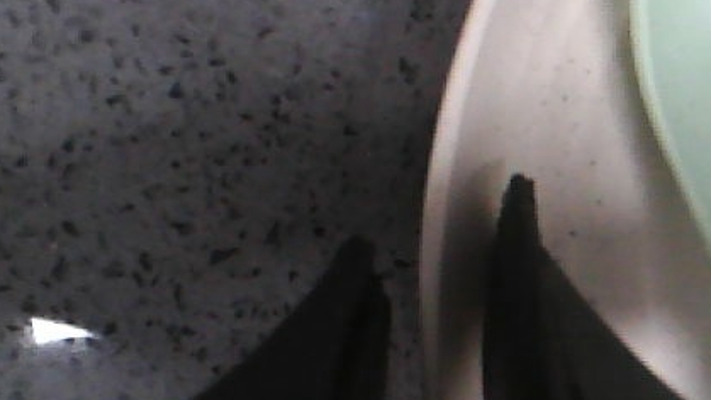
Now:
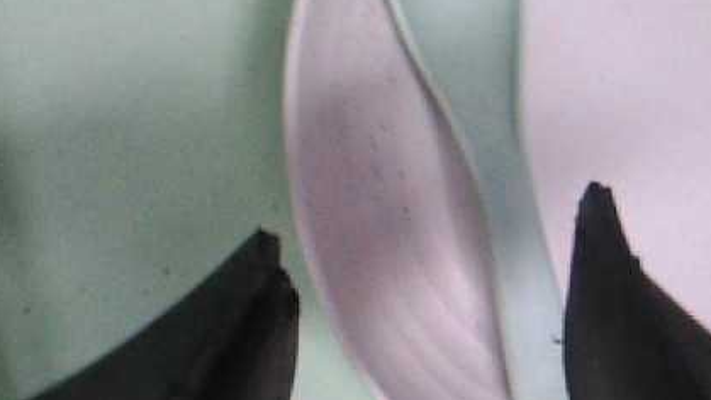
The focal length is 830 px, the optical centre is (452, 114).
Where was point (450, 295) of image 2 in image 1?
out of view
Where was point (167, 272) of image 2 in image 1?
out of view
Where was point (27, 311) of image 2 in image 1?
out of view
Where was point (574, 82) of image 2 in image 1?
out of view
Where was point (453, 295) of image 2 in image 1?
out of view
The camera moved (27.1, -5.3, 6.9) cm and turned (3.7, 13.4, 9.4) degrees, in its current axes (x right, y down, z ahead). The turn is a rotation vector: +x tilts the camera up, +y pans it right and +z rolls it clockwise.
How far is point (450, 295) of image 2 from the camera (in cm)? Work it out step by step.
Match in image 1: out of view, so can't triangulate
Depth ≈ 21.0 cm
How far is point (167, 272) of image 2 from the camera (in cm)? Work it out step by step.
Match in image 1: out of view, so can't triangulate
Depth ≈ 18.2 cm
